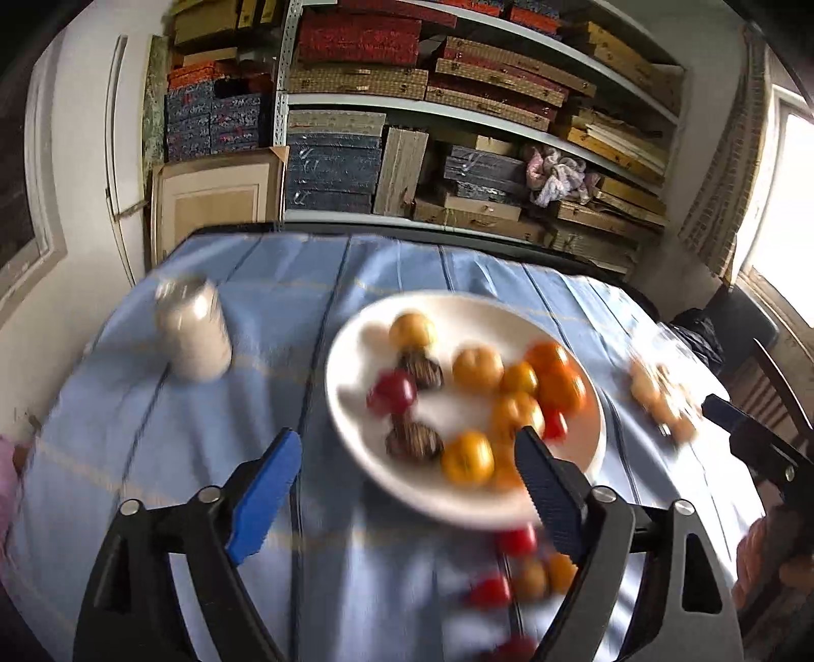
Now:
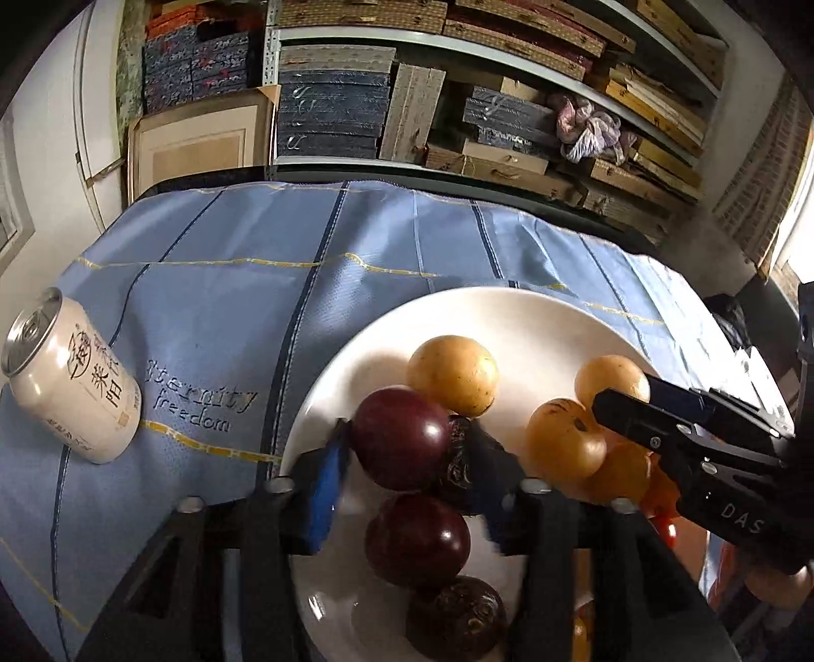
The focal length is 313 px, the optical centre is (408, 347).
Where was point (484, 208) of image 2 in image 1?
[448, 250]
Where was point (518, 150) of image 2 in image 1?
[493, 200]
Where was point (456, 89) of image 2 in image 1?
[439, 147]
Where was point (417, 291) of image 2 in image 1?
hidden
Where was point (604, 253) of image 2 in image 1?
[543, 277]
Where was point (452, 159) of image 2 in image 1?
[436, 212]
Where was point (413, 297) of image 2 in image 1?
hidden
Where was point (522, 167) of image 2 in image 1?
[497, 215]
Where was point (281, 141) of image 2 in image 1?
[288, 197]
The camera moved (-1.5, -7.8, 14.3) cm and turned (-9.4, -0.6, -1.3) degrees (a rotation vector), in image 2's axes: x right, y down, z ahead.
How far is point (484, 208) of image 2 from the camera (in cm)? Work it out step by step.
Match in image 1: (448, 250)
Lens distortion: too large to triangulate
Depth by eye ~ 35.7 cm
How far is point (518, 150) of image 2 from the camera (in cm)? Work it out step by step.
Match in image 1: (493, 200)
Lens distortion: too large to triangulate
Depth by eye ~ 95.6 cm
